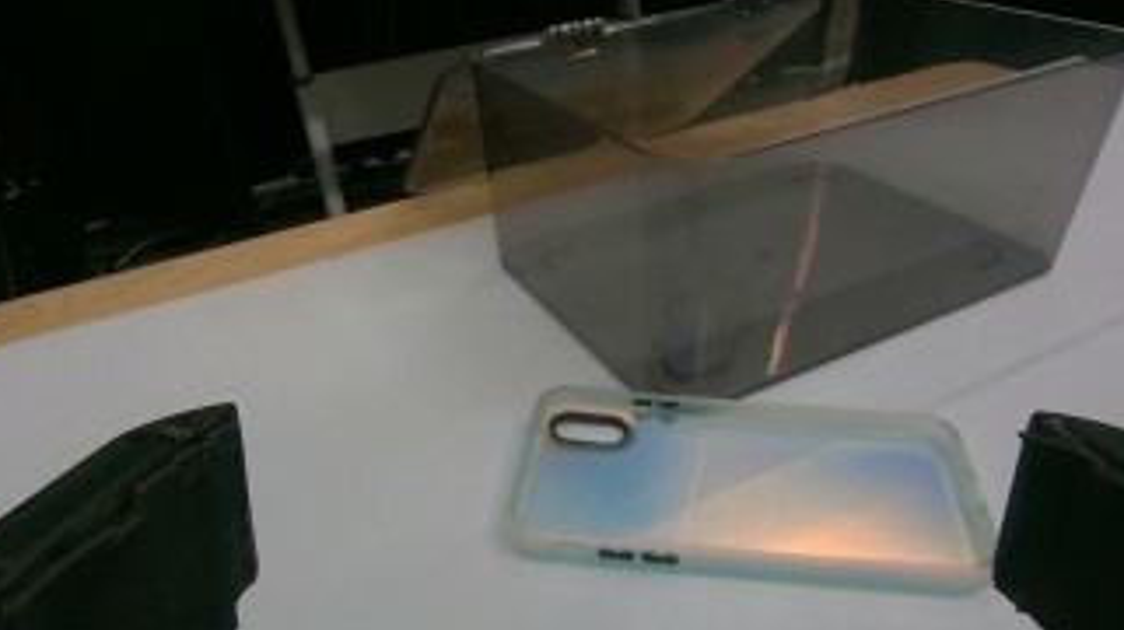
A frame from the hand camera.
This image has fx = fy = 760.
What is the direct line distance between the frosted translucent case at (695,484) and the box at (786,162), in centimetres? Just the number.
10.7
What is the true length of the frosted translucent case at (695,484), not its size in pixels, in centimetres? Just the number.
15.3
